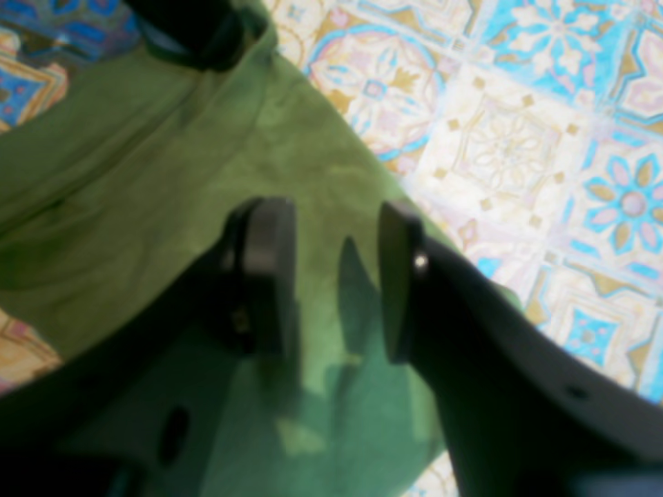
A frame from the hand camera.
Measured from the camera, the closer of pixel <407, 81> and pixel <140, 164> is pixel <140, 164>.
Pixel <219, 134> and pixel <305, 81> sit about 6cm from each other.
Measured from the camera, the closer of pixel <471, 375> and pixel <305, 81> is pixel <471, 375>.
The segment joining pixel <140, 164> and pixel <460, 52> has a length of 20cm.
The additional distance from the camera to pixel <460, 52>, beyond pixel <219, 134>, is 4cm.
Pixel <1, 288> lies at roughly 18cm from the camera.
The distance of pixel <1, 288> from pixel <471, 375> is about 21cm.
